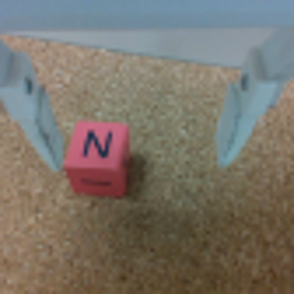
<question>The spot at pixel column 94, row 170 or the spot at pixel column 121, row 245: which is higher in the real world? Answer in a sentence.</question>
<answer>Of the spot at pixel column 94, row 170 and the spot at pixel column 121, row 245, the spot at pixel column 94, row 170 is higher.</answer>
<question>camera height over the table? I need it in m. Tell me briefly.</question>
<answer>The camera is 0.222 m above the table.</answer>
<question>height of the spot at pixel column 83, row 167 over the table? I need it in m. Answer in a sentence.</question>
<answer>The spot at pixel column 83, row 167 is 0.034 m above the table.</answer>
